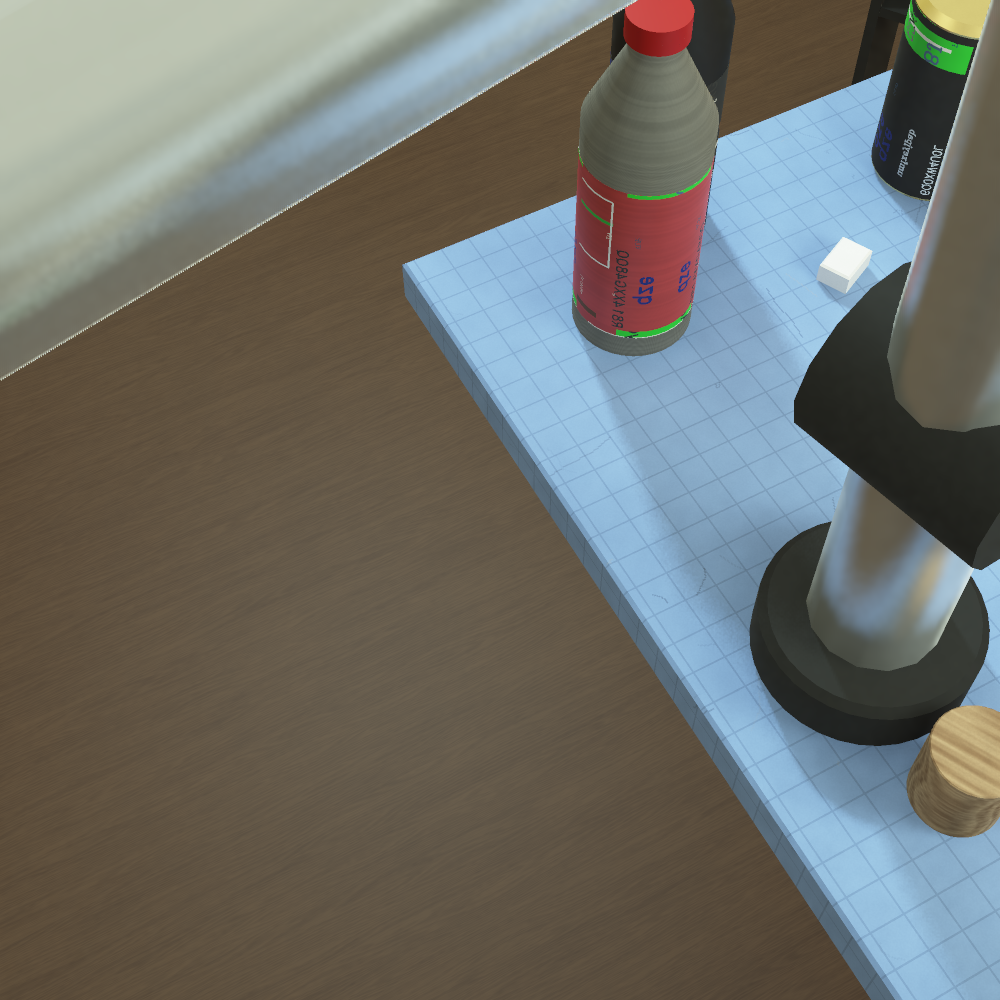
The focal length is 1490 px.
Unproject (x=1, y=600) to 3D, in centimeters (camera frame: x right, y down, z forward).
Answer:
(-59.2, 11.9, 176.7)

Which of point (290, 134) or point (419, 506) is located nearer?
point (290, 134)

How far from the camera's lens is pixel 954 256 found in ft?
1.473

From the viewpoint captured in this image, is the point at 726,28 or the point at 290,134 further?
the point at 726,28

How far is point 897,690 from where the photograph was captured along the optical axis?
0.643 meters

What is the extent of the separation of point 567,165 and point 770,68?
375 millimetres

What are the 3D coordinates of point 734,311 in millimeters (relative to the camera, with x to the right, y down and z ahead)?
(127, -102, 808)

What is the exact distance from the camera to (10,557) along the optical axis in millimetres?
1800

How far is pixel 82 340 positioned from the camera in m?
1.986

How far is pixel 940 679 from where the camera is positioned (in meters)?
0.645

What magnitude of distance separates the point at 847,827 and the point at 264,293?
152.2 centimetres

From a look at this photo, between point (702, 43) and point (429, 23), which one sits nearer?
point (429, 23)

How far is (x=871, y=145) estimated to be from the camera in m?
0.877

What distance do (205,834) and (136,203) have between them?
4.778 feet

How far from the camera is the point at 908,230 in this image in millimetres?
839

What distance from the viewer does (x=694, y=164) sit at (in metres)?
0.685

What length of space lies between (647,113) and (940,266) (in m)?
0.241

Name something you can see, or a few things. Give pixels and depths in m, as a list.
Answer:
- cylinder [959,773]: 0.611 m
- block [844,265]: 0.807 m
